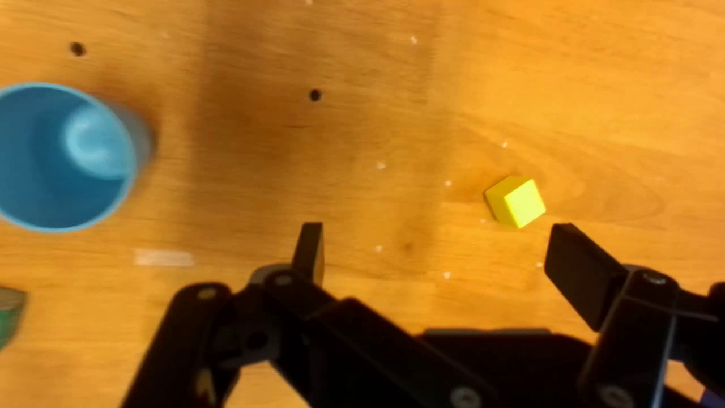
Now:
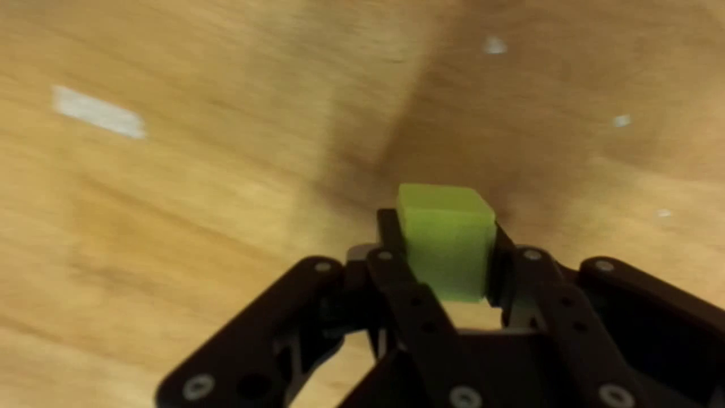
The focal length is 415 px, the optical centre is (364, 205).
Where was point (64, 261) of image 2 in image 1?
hidden
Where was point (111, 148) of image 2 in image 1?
[173, 276]
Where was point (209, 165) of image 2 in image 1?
[238, 269]
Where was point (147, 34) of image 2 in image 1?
[192, 206]
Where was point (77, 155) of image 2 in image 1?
[149, 288]
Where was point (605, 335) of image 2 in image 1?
on the gripper
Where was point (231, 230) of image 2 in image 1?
hidden
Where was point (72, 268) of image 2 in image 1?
hidden
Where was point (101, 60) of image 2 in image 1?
[163, 227]
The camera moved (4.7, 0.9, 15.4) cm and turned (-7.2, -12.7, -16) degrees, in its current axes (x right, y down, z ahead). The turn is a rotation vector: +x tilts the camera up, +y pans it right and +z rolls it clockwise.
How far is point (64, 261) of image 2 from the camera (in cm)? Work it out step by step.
Same point in image 1: hidden, so can't triangulate
Estimated depth ≈ 24.2 cm
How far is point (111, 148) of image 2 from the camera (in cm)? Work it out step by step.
Same point in image 1: (173, 276)
Lens distortion: small
Corrected for the turn = (173, 276) rotated by (7.2, 12.7, 16) degrees = (272, 182)
Parallax in x = 272 − 111 = 161 px
Pixels from centre = 272 − 364 = -92 px
Depth = (focal length × move right − pixels from centre × move ahead) ÷ parallax = (415 × 4.7 − (-92) × 15.4) ÷ 161 = (1950.5 − (-1416.8)) ÷ 161 = 3367.3 ÷ 161 = 20.9 cm
